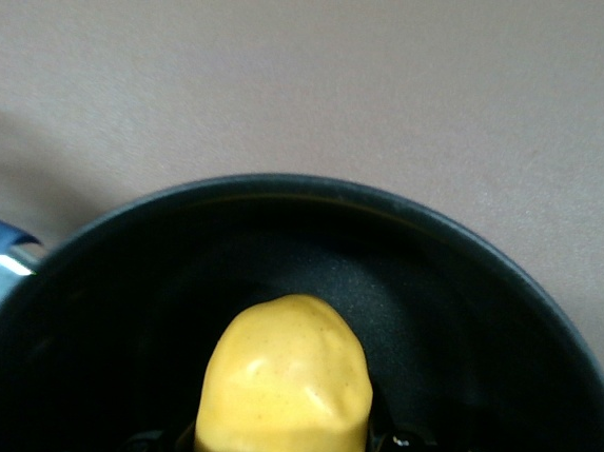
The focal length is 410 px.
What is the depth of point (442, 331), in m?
0.16
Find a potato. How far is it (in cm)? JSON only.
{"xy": [283, 385], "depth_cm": 11.8}
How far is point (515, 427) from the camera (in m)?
0.13
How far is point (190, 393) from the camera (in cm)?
16.9
